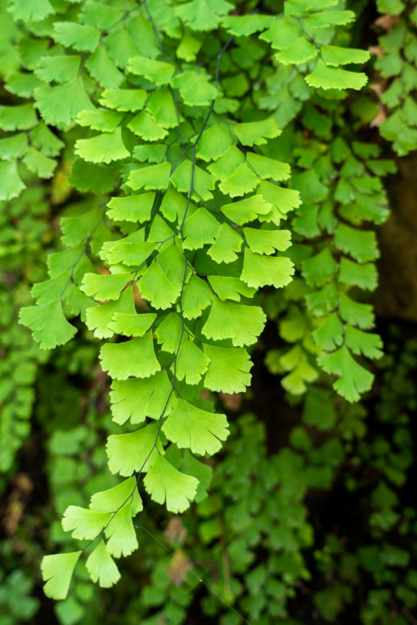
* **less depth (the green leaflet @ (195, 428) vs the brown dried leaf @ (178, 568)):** The green leaflet
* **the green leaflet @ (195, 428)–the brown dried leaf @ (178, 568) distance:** 6 inches
